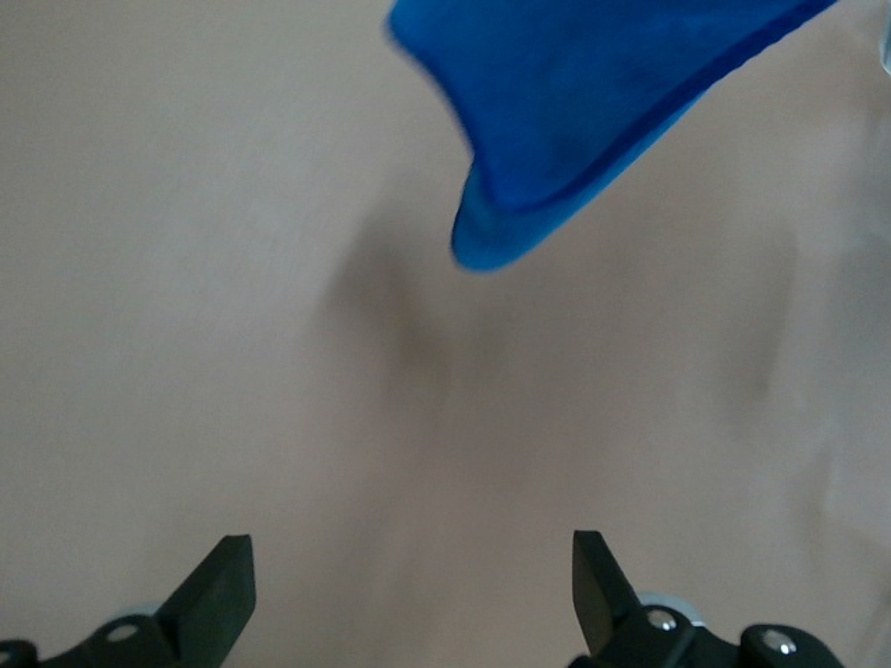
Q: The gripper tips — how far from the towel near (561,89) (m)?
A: 0.158 metres
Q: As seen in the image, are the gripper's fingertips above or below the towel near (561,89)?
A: below
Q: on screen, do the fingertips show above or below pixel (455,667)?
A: above
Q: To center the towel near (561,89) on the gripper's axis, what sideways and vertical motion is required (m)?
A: right by 0.049 metres, up by 0.146 metres
